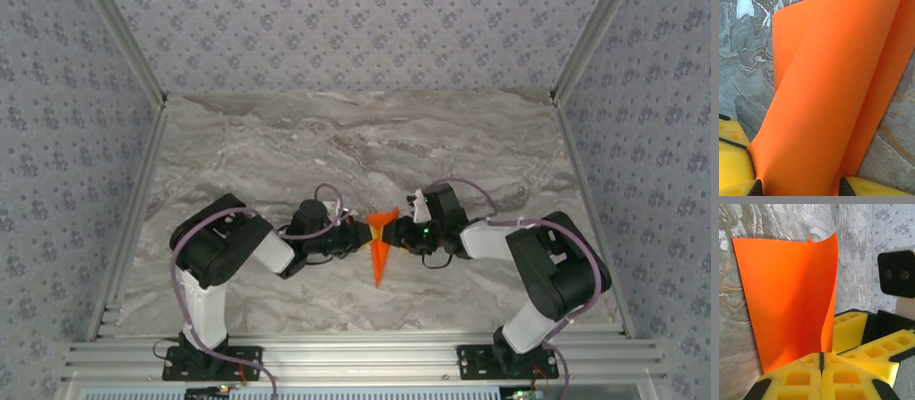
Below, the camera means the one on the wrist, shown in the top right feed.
**Question:** Break down the path from the hand to the sheet @ (843, 80) into its three gripper-frame parts. I need it in millimeters.
**Answer:** From the current fingertip position, the sheet @ (843, 80) is reached by moving 14 millimeters to the right, 47 millimeters up and 0 millimeters forward.

